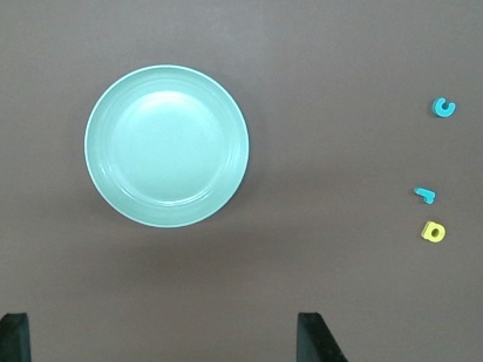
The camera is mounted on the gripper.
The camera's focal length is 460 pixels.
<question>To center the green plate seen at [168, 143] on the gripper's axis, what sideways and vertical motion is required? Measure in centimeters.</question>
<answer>2.2 to the left, 3.7 up</answer>
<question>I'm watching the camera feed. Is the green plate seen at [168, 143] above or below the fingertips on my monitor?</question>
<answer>above</answer>
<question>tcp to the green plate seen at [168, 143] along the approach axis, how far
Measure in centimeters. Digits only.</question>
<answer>40.6</answer>
